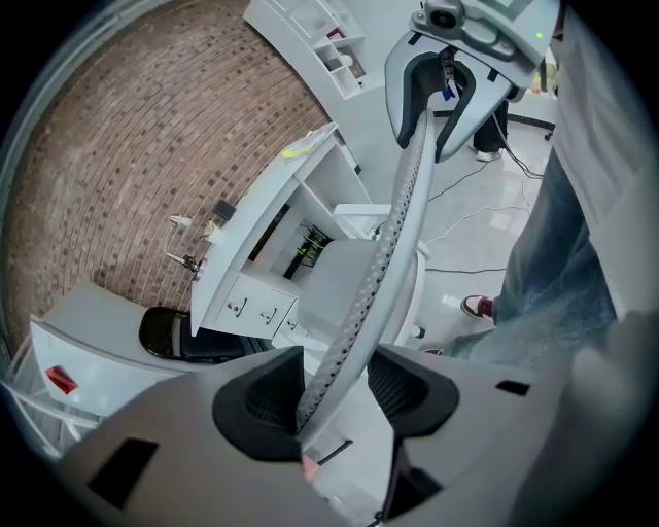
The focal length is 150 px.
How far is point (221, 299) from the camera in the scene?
61.8cm

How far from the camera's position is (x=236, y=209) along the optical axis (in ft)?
2.898

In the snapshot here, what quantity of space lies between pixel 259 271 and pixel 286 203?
1.859 ft

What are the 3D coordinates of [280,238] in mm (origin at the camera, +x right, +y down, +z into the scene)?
(-413, -212, 1183)

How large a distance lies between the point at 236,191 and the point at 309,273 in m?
0.873

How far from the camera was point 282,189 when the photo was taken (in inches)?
24.64

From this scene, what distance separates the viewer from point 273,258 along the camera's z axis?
1203mm

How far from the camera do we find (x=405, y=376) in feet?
0.220

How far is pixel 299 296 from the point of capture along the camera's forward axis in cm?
97.4

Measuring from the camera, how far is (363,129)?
3.587 feet

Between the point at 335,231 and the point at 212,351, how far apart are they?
111.7 cm

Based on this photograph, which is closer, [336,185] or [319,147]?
[319,147]

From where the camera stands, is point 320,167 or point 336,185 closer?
point 320,167

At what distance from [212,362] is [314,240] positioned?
1.228m

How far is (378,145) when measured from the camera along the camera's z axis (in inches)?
46.76

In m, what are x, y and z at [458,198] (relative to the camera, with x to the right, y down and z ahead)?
(0.889, -0.475, 0.872)

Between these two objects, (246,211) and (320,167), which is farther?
(320,167)
